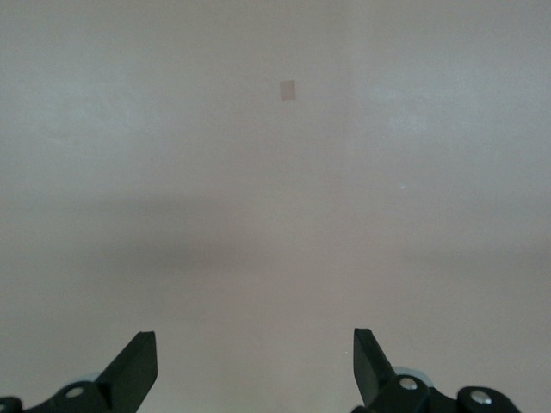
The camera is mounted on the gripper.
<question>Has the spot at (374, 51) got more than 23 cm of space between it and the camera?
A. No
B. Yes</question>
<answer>B</answer>
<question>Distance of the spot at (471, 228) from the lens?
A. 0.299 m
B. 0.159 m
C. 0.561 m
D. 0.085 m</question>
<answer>C</answer>
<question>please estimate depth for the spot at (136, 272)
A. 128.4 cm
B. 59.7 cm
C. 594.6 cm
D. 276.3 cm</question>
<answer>B</answer>
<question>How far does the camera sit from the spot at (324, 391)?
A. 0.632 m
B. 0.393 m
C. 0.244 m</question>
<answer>A</answer>
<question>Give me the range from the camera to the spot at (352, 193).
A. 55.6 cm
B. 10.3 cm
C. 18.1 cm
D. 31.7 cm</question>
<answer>A</answer>
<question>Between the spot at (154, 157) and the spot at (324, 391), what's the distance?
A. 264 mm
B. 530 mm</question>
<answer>B</answer>
